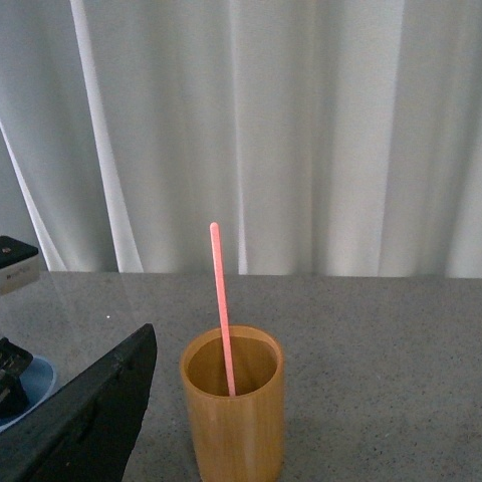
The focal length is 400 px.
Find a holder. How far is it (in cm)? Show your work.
Location: (233, 412)
Opposite edges: (187, 403), (283, 403)
Span in the image = 283 - 187 = 96 px
True span: about 7.4 cm
Depth = focal length * true span / span in the image = 400 * 7.4 / 96 = 30.8 cm
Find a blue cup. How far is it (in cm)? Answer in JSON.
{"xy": [32, 383], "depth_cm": 34.3}
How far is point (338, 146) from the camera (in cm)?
55.1
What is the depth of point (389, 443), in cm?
38.7
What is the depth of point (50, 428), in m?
0.065
